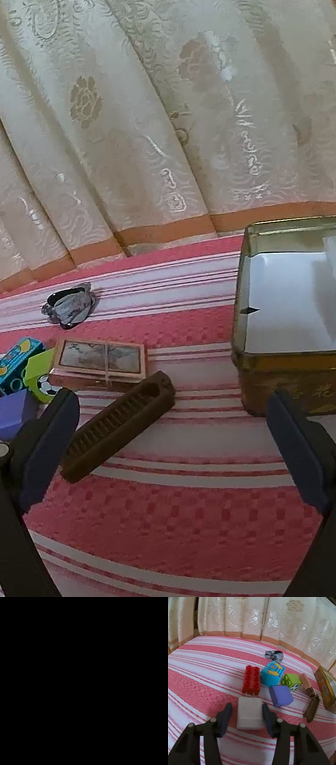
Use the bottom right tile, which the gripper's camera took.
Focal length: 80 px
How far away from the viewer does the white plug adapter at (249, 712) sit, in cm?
It's about 10.3 cm away.
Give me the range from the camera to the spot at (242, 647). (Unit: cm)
Roughly 28.7 cm.
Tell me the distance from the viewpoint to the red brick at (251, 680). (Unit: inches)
5.9 in.
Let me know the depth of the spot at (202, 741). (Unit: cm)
7.3 cm or so.
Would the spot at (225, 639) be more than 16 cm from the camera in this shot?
yes
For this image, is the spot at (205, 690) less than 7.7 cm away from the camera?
no
